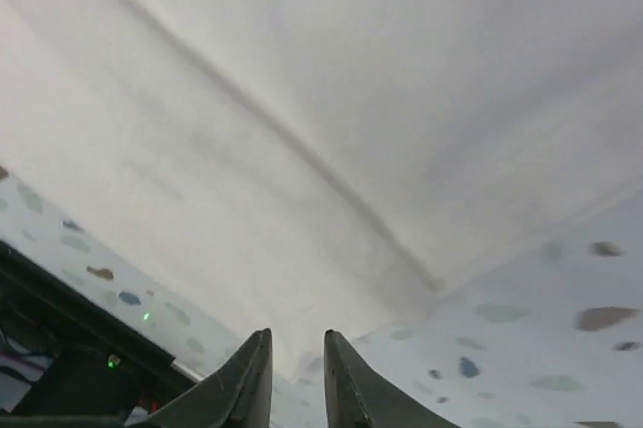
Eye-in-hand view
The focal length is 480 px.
On which side, left or right, of the fingers is the cloth at <388, 134>?

right

How far is the cloth at <388, 134> in front of your fingers, counting only the gripper's forward direction? [meters]

approx. 0.055 m

